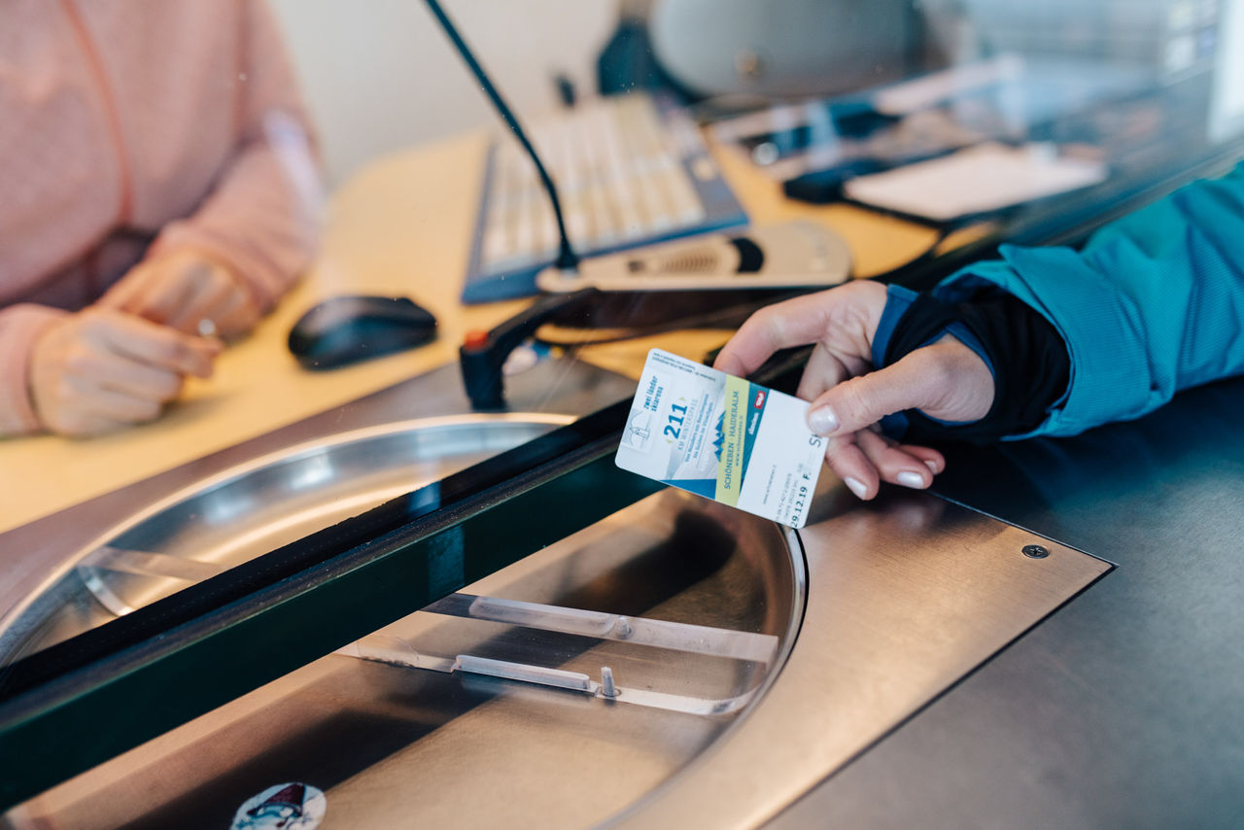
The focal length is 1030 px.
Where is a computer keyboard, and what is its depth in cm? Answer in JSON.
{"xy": [598, 190], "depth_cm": 80.9}
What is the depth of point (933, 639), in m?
0.42
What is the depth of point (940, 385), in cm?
48.9
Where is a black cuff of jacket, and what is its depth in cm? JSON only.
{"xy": [1004, 354], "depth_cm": 50.3}
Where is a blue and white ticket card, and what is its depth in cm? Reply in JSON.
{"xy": [722, 438], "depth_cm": 47.4}
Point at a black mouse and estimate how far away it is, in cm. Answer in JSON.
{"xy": [359, 329], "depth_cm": 63.4}
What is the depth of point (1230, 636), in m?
0.41
